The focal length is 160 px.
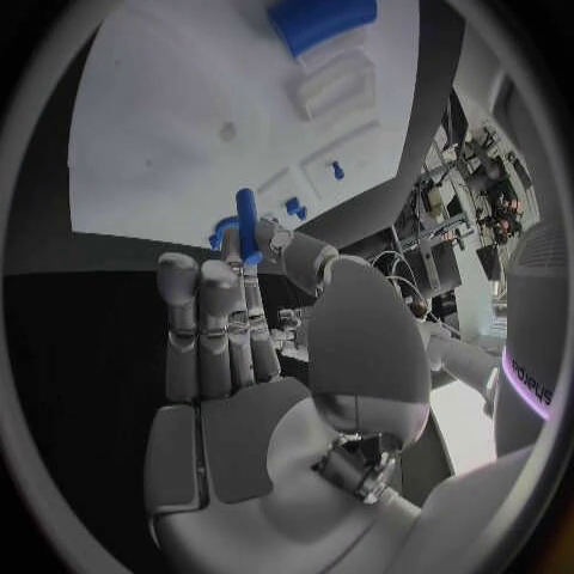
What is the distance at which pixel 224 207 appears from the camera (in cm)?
21.3

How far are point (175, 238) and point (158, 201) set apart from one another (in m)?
0.09

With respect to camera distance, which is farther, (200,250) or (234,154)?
(200,250)

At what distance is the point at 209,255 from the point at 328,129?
306 mm

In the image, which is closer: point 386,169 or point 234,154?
point 234,154

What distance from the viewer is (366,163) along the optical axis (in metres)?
0.20

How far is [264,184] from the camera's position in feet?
0.66

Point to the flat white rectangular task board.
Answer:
(181, 120)

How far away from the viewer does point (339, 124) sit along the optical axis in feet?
0.45

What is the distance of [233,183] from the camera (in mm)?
178

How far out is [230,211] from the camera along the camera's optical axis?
0.743ft

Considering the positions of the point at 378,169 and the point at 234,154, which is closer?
the point at 234,154

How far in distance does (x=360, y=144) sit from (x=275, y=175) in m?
0.12

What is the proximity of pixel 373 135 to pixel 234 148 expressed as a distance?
17.2cm

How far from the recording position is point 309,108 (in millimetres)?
114

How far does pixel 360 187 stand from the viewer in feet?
0.89

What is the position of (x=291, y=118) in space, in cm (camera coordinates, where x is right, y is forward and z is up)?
(0.8, 12.2, 12.9)

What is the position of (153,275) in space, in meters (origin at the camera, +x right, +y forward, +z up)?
(-0.322, 0.323, 0.021)
